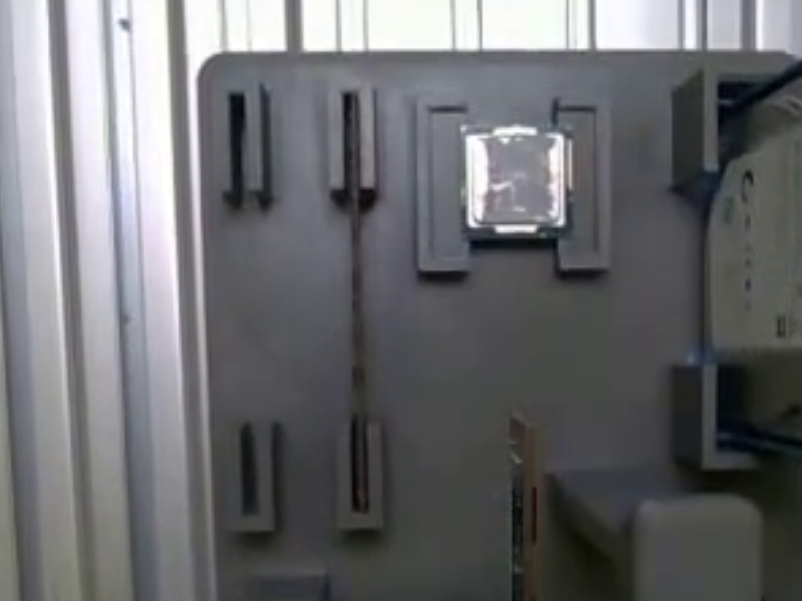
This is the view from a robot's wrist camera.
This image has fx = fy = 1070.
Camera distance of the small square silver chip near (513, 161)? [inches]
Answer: about 14 in
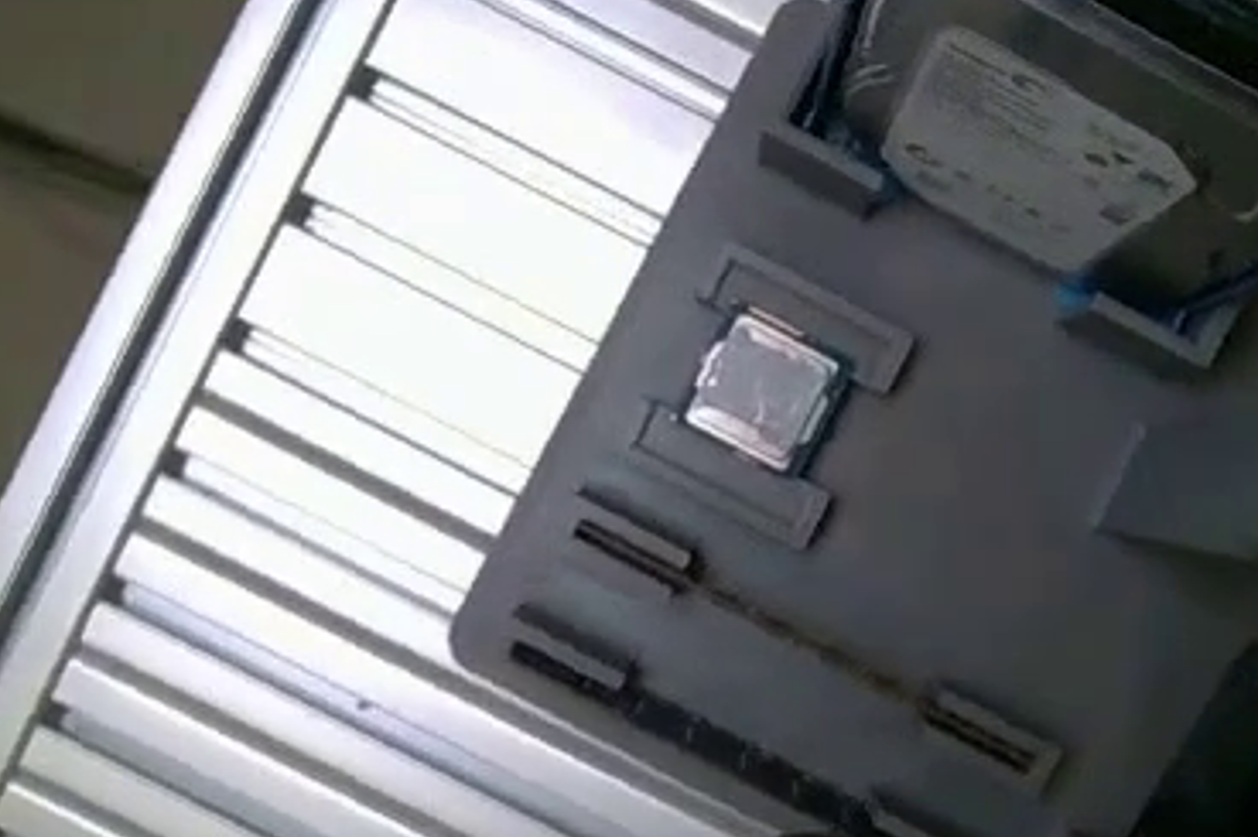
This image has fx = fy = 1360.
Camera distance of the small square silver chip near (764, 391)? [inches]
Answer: about 14 in
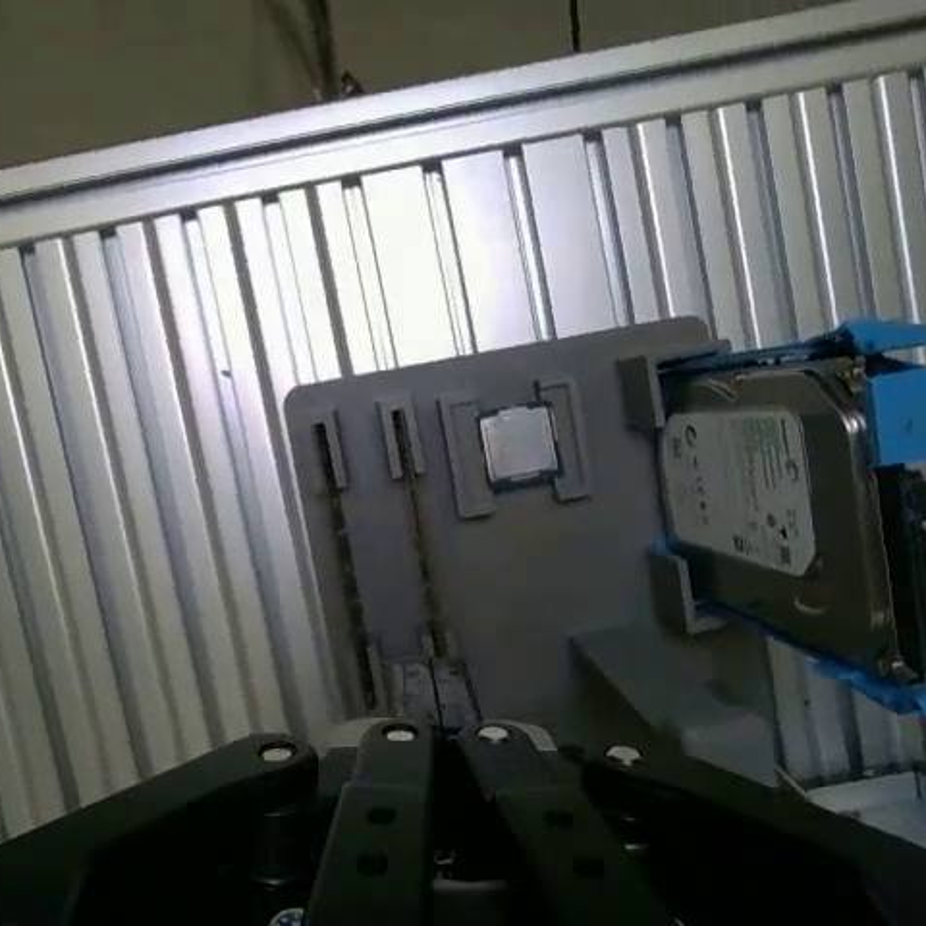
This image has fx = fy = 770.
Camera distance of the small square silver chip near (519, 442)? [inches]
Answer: about 14 in
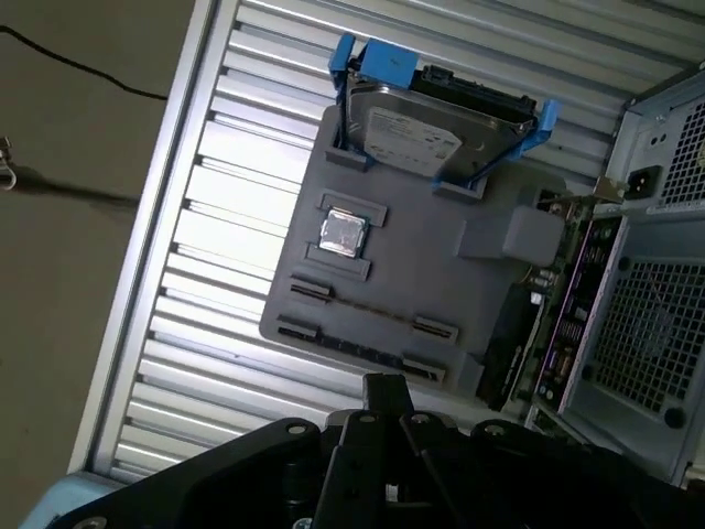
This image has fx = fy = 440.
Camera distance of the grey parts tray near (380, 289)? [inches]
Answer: about 14 in
